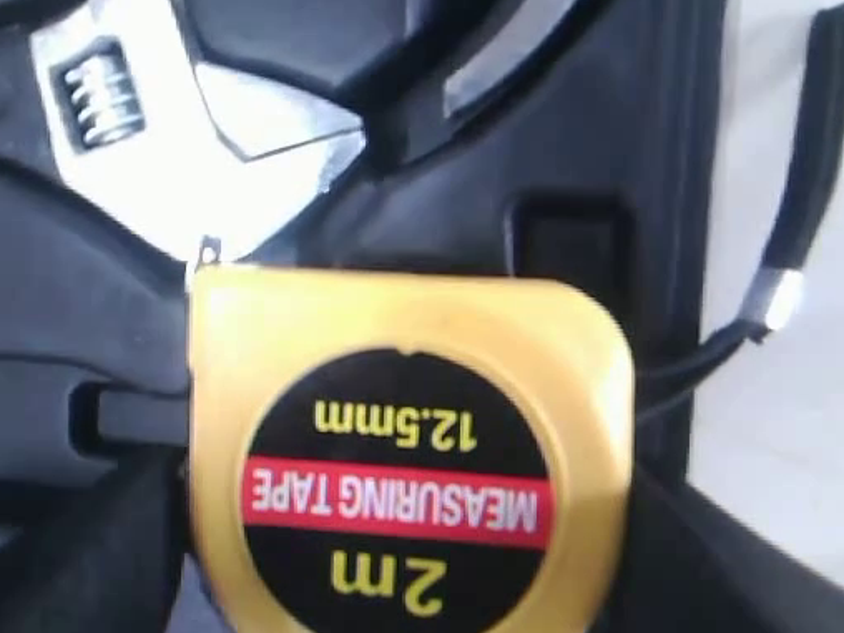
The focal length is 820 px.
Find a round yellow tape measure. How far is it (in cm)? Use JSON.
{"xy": [404, 482], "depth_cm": 9.8}
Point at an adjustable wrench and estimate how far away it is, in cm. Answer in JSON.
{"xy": [171, 125], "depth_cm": 14.5}
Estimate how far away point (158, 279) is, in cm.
14.8
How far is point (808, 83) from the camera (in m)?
0.135
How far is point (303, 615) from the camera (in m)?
0.101
